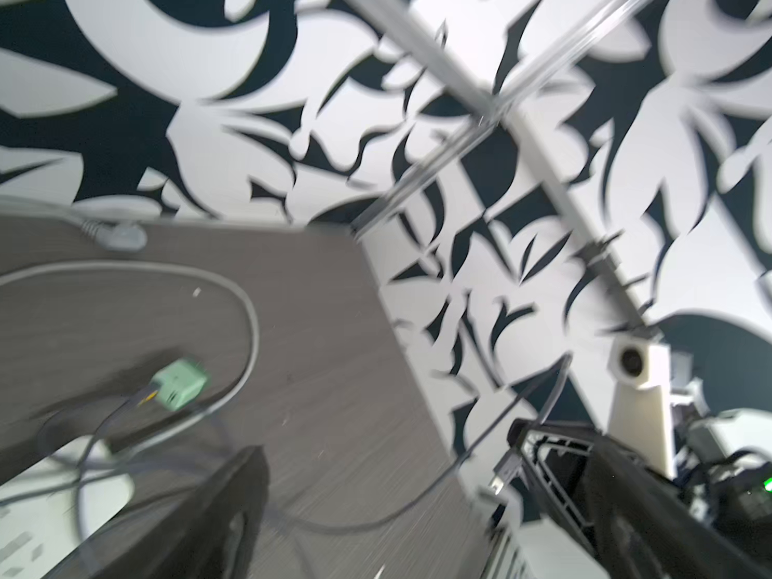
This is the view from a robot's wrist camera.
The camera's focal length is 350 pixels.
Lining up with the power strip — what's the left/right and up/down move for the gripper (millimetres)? left: 308 mm, down: 202 mm
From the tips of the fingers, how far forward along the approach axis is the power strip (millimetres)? 87 mm
